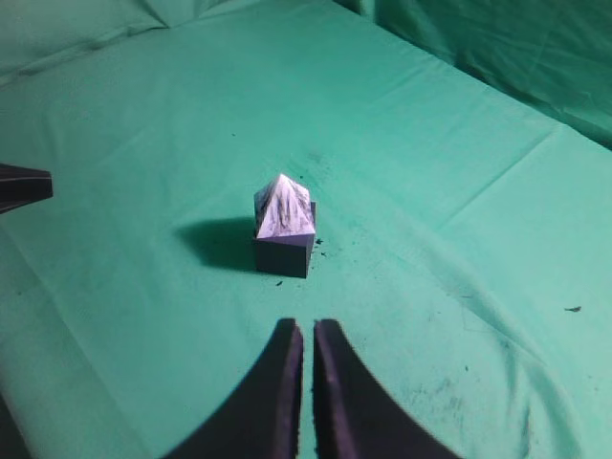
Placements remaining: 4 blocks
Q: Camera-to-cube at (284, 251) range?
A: 18.7 inches
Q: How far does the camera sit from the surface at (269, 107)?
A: 28.1 inches
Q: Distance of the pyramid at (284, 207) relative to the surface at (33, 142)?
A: 16.5 inches
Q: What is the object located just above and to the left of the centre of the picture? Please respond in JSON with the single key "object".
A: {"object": "a dark block with a shiny, pointed silvery piece on top"}
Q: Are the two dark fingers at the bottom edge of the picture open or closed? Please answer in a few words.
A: Nearly closed, with a narrow gap
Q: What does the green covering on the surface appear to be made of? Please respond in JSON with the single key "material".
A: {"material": "fabric"}
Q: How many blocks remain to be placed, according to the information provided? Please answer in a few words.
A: 4 blocks
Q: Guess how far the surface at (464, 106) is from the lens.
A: 28.0 inches
